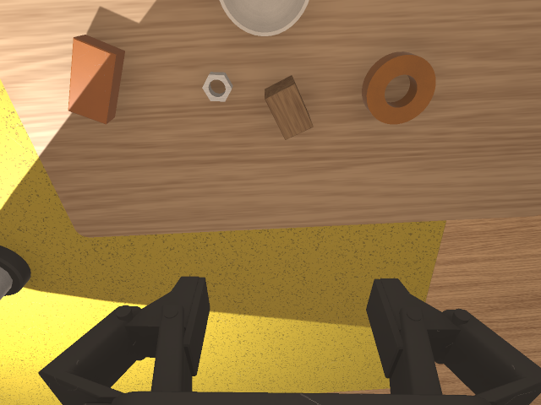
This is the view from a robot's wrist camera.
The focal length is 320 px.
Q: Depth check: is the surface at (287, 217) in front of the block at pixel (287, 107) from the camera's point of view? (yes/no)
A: No.
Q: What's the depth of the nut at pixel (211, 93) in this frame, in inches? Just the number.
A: 12.7
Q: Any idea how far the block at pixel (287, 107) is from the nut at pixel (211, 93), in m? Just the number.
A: 0.082
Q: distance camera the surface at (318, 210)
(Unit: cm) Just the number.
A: 41.7
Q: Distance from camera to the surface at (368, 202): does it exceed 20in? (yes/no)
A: No.
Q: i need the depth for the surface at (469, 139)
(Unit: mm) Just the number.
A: 365
